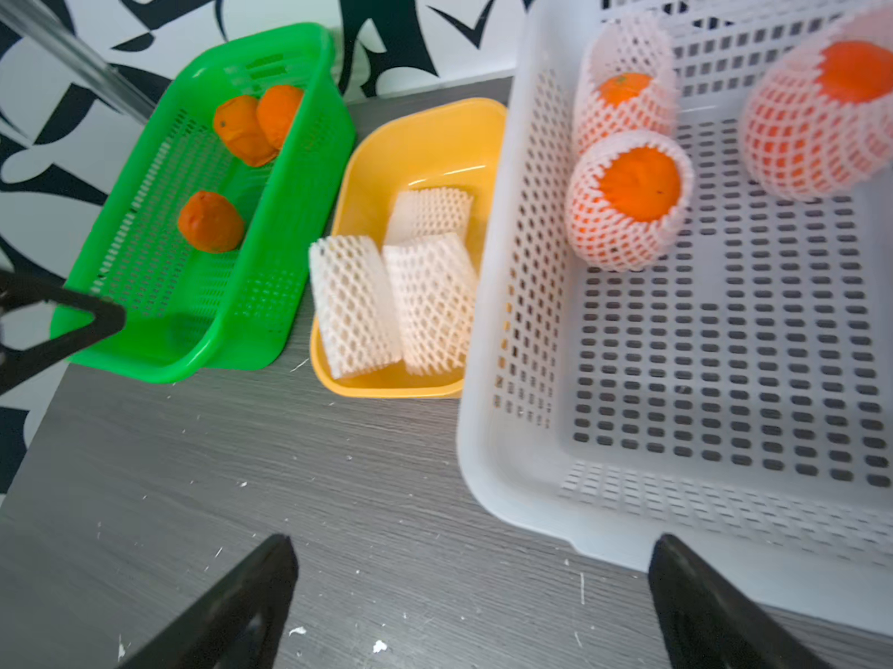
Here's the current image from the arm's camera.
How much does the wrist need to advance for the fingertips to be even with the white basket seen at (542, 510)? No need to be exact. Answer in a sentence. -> The fingertips would come level with the white basket seen at (542, 510) after a forward move of 6 cm.
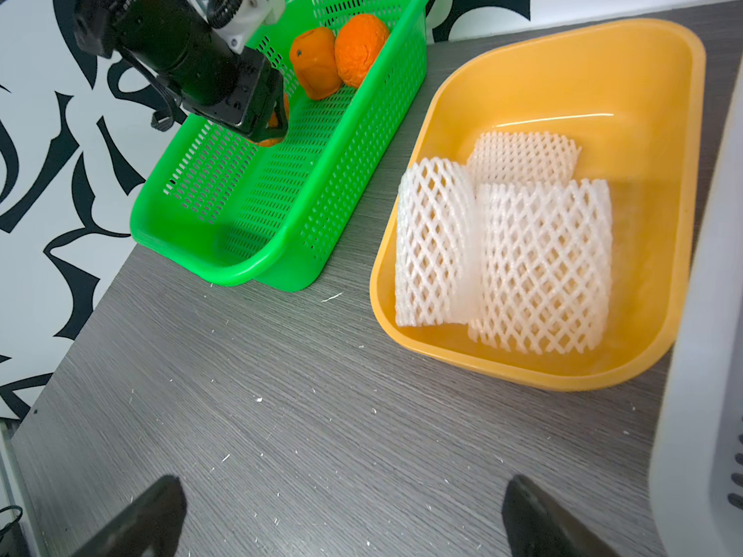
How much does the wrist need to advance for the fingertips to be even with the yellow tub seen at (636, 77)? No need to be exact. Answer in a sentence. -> The fingertips would come level with the yellow tub seen at (636, 77) after a forward move of 22 cm.
